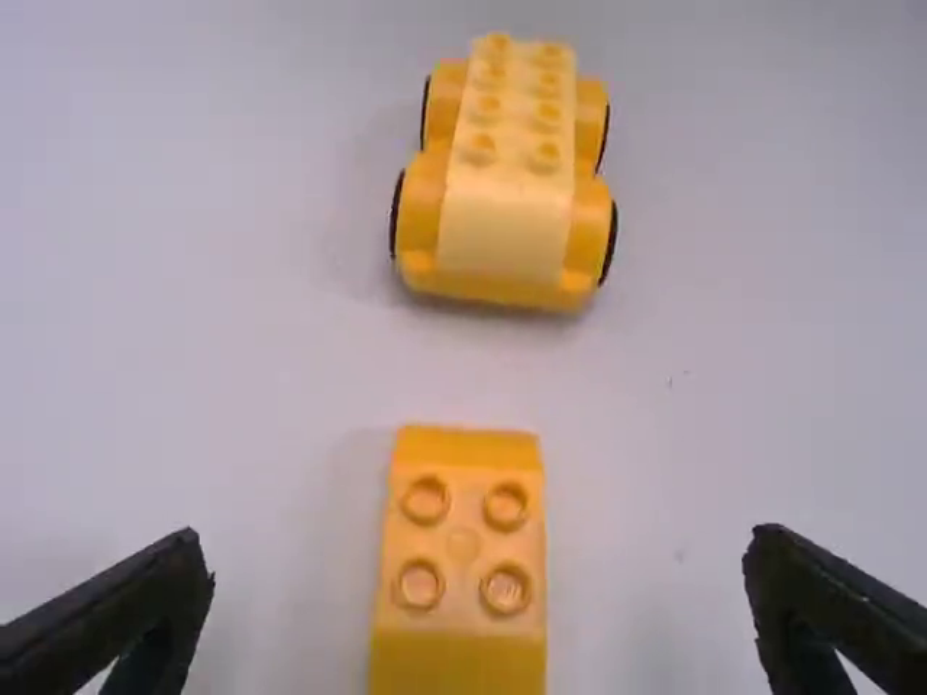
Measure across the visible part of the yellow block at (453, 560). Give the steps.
Actual size ≈ 3.1 cm
Edge pixels: (381, 560), (543, 560)
Size in pixels = 543 − 381 = 162 px
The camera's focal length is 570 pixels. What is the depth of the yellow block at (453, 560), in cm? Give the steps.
Distance = focal length × actual size / size in pixels = 570 × 3.1 / 162 = 10.9 cm
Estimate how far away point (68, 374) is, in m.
0.15
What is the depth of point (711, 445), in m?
0.15
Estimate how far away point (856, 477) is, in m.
0.15
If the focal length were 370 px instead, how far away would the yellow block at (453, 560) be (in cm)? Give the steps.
Distance = focal length × actual size / size in pixels = 370 × 3.1 / 162 = 7.1 cm
